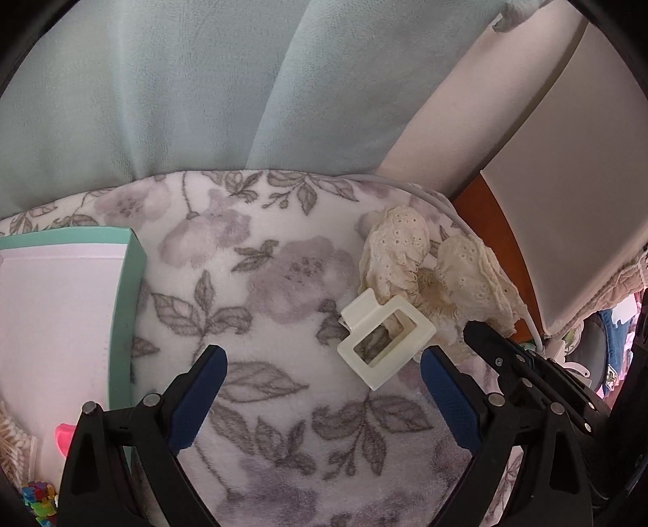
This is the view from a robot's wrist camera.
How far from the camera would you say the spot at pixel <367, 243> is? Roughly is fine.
~145 millimeters
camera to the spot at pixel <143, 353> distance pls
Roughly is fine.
~118 millimeters
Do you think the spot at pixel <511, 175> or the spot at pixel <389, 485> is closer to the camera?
the spot at pixel <389, 485>
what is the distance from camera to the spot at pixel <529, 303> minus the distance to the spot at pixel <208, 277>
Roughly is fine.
~28 millimeters
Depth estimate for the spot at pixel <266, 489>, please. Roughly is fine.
~102 millimeters
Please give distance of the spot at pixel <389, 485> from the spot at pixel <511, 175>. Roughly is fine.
~293 millimeters
